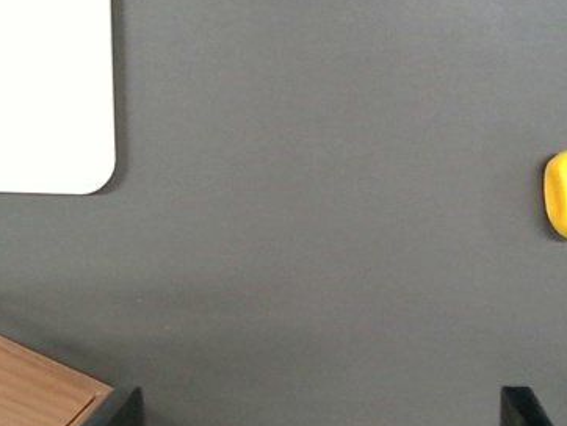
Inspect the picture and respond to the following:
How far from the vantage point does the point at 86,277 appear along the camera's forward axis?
0.613 m

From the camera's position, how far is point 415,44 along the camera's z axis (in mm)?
539

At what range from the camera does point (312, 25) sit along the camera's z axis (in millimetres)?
547

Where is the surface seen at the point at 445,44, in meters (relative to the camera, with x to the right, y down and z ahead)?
(0.149, -0.155, 0.536)

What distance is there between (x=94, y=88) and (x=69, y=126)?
4.3cm

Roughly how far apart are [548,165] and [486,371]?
0.216m

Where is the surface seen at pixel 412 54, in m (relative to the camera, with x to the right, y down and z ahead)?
(0.119, -0.146, 0.541)

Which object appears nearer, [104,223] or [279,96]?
[279,96]

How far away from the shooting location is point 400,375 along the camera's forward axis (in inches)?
23.61

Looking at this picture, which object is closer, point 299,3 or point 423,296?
point 299,3

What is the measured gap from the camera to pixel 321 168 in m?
0.569

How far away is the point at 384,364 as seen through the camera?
59.9 cm

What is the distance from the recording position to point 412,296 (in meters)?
0.584

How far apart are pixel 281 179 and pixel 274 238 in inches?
2.28

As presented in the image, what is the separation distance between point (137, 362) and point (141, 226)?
139mm

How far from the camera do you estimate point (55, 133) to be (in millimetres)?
589

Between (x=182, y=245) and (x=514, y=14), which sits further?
(x=182, y=245)

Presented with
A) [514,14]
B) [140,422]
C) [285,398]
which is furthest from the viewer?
[285,398]

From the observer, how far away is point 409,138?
0.555 meters

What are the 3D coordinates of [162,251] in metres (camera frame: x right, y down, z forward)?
(-0.115, 0.037, 0.600)

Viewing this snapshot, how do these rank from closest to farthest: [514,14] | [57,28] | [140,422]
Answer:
[140,422]
[514,14]
[57,28]

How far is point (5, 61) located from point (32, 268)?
19.7cm

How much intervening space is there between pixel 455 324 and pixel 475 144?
0.179m
